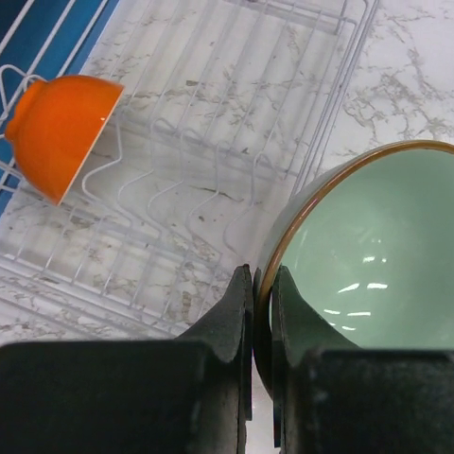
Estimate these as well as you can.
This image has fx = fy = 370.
[request] How far off is the orange bowl at (x=54, y=128) from whoever took this picture?
[reply] around 26.8 cm
[request] Let's figure out how wide the orange bowl at (x=54, y=128) is.
[reply] around 6.5 cm
[request] Tell me how far into the scene the lime green bowl at (x=392, y=243) sits, measured from the camera.
[reply] around 17.8 cm
[request] Need depth of the white dish rack from the camera.
[reply] around 39.4 cm
